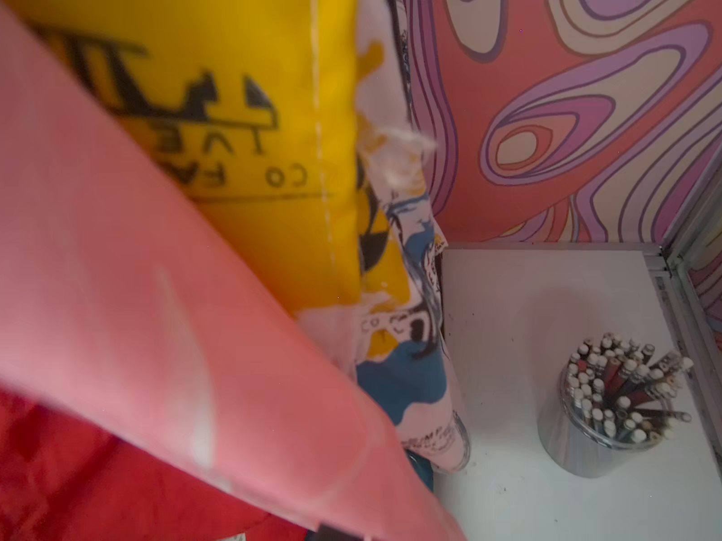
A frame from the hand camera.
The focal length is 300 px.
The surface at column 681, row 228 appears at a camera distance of 492 mm.
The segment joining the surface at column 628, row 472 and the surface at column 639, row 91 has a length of 442 mm.
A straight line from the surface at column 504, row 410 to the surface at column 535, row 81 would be 431 mm long.
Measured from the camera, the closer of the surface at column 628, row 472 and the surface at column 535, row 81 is the surface at column 628, row 472.
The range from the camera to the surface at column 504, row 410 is 430 mm.
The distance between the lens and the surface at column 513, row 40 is 388 mm.
